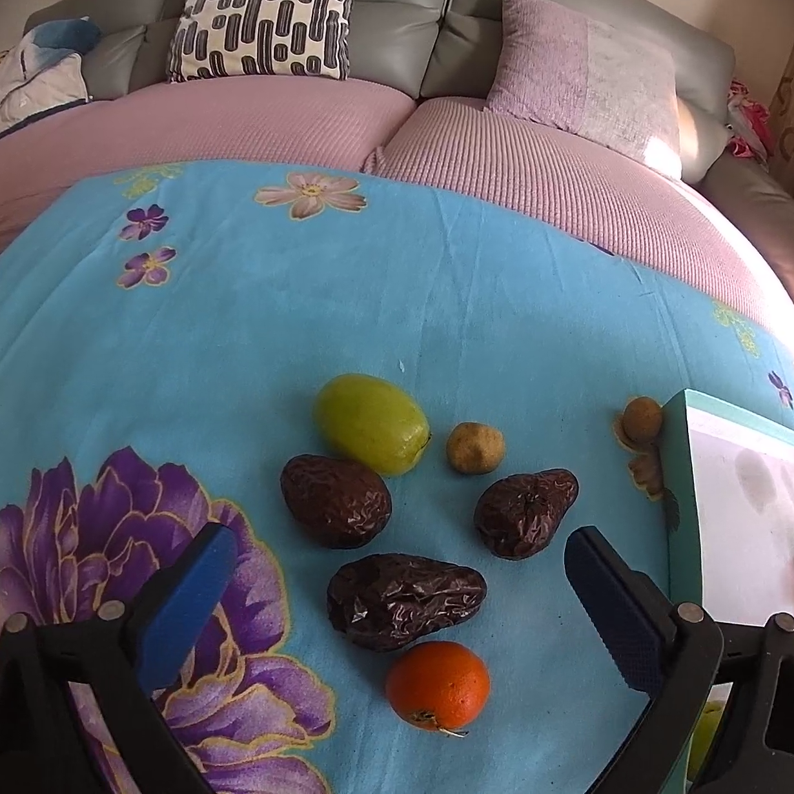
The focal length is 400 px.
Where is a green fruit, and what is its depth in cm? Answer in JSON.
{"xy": [366, 419], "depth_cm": 15.1}
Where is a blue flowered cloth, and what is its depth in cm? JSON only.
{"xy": [119, 393], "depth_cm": 16.3}
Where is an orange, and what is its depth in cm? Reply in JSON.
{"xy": [439, 684], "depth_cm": 10.3}
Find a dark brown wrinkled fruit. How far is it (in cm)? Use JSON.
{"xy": [392, 600], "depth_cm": 11.1}
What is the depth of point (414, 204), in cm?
28.4
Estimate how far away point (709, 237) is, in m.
0.395
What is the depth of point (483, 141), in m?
0.404
